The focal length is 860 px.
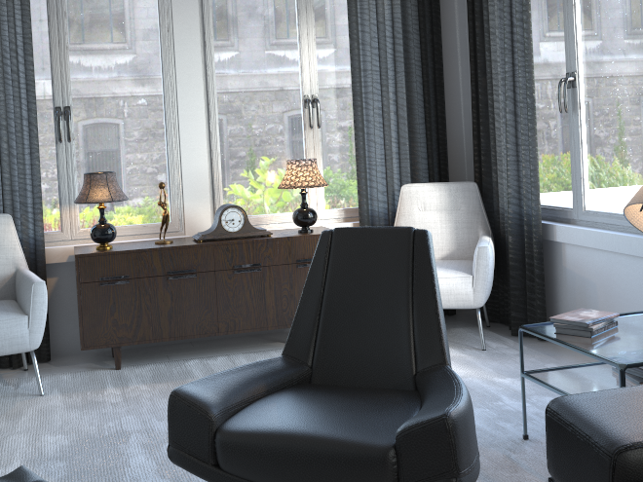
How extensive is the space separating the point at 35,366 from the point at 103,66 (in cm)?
170

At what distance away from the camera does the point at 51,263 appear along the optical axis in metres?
4.61

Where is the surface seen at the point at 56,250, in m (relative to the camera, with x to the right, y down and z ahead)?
(-1.44, 0.06, 4.61)

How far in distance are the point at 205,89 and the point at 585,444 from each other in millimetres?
3285

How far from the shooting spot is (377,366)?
2759 millimetres

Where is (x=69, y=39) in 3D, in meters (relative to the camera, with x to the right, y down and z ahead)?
(-1.39, -1.11, 4.60)

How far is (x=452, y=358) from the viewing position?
171 inches

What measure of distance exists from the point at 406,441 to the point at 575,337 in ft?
3.44

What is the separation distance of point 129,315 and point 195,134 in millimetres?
1122

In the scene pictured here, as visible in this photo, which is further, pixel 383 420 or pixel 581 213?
pixel 581 213

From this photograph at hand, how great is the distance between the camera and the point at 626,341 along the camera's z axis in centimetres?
291

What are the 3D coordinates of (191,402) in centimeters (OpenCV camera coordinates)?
(-36, 44, 240)

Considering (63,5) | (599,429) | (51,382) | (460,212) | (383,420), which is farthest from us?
(460,212)

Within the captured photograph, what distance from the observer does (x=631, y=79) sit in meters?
3.94

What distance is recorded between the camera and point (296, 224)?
468 cm

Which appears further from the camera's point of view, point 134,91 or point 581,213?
point 134,91

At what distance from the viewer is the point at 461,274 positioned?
449 centimetres

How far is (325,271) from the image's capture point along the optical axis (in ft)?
9.47

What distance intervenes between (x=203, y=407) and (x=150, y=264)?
2.06 metres

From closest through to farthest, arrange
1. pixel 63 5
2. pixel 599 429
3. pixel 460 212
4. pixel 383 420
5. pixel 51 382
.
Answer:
pixel 599 429 → pixel 383 420 → pixel 51 382 → pixel 63 5 → pixel 460 212

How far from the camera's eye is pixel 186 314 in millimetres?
4431

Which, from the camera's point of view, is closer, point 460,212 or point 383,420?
point 383,420

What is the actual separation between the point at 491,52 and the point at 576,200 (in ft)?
3.20
